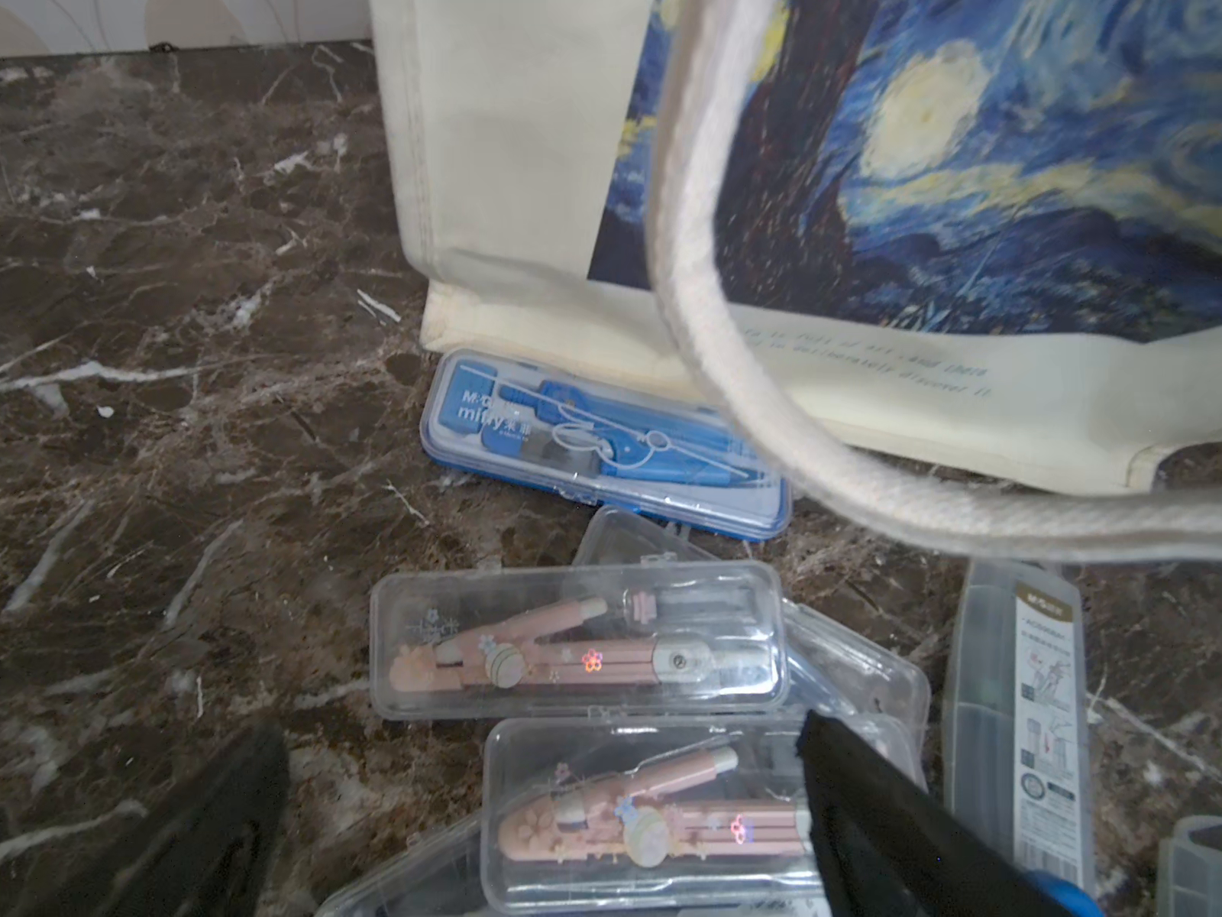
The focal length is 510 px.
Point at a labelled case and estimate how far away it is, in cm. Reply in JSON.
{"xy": [1018, 785], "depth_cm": 17.9}
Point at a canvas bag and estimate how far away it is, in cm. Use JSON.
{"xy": [891, 227], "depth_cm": 15.6}
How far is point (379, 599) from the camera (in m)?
0.17
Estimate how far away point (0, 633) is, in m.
0.18
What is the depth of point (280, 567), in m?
0.20
